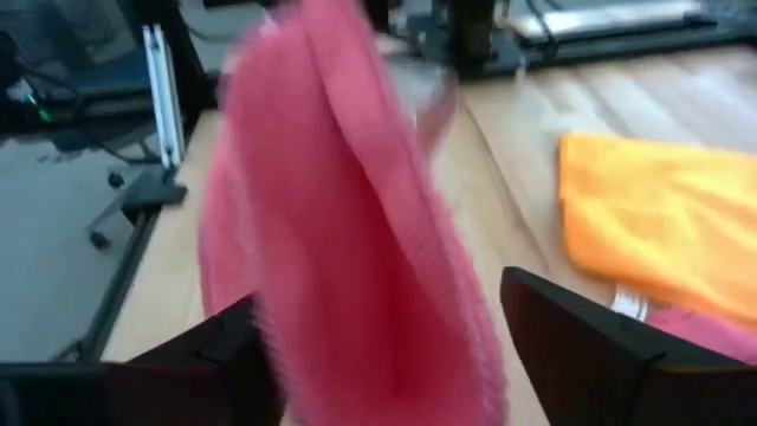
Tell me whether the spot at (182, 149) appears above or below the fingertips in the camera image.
In the camera image, the spot at (182, 149) is above the fingertips.
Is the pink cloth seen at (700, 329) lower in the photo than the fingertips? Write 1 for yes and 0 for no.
1.
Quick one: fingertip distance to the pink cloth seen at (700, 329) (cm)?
Around 19.0 centimeters to the pink cloth seen at (700, 329).
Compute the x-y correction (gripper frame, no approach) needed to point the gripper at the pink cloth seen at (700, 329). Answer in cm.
The in-plane displacement from the gripper axis to the pink cloth seen at (700, 329) amounts to 16.2 centimeters right and 7.1 centimeters down.
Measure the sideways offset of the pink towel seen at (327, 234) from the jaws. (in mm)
That's 22 millimeters left.
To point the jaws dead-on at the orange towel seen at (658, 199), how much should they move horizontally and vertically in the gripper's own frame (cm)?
The in-plane displacement from the gripper axis to the orange towel seen at (658, 199) amounts to 22.2 centimeters right and 4.1 centimeters down.
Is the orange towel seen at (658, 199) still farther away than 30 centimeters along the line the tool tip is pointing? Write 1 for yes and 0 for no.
0
